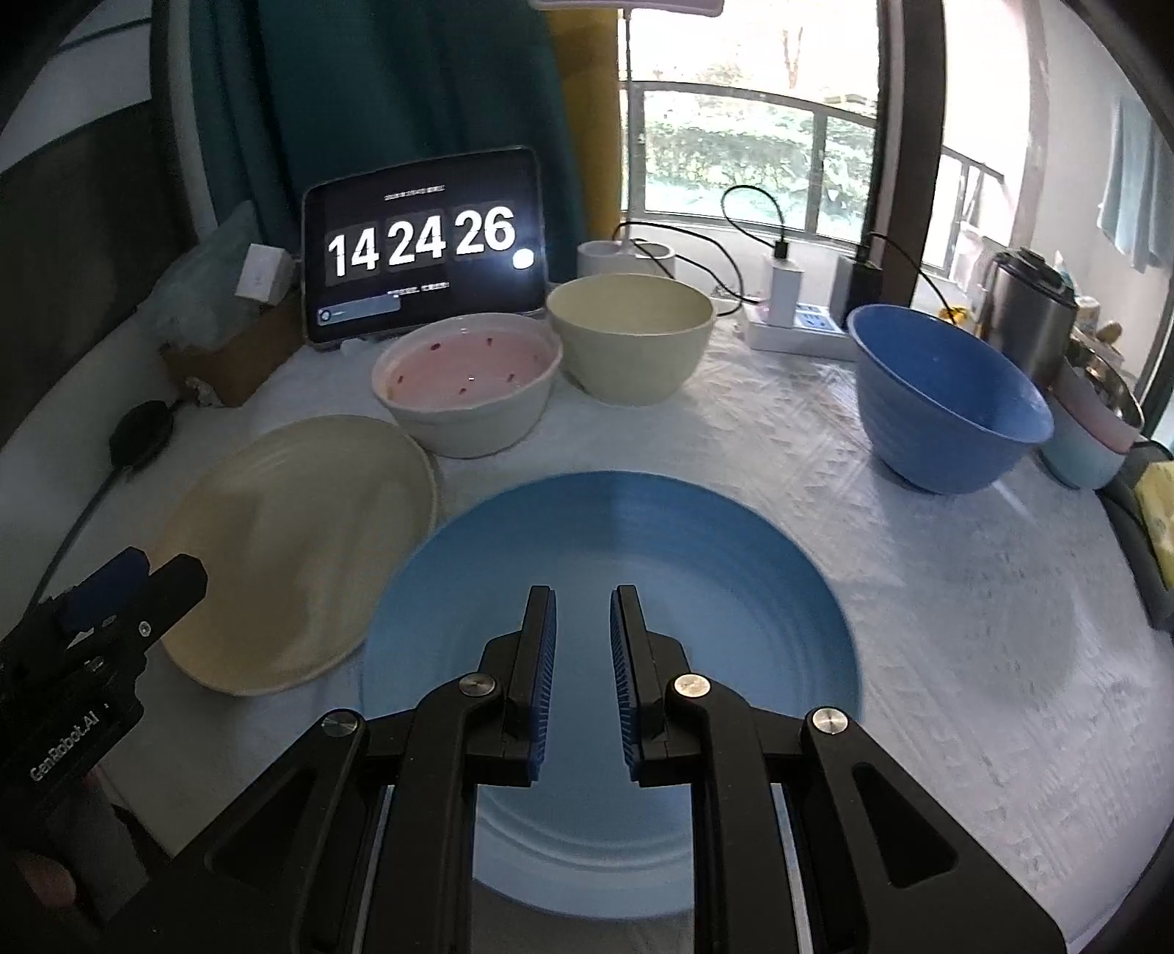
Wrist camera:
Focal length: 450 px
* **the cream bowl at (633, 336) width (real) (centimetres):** 10
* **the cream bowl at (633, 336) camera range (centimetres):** 26
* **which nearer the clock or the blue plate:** blue plate
